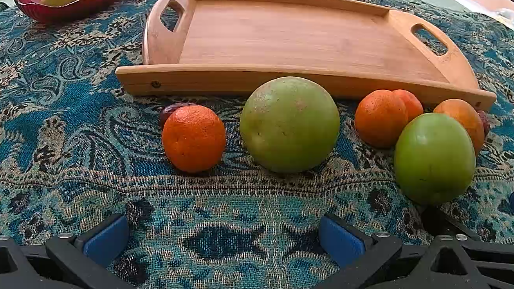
Would the patterned cloth at (32, 143) be on the right or left hand side of a person facing the camera head-on?
Right.
Turning the picture 90 degrees anticlockwise into portrait, which half would hold the patterned cloth at (32, 143), the bottom or top?
Bottom.
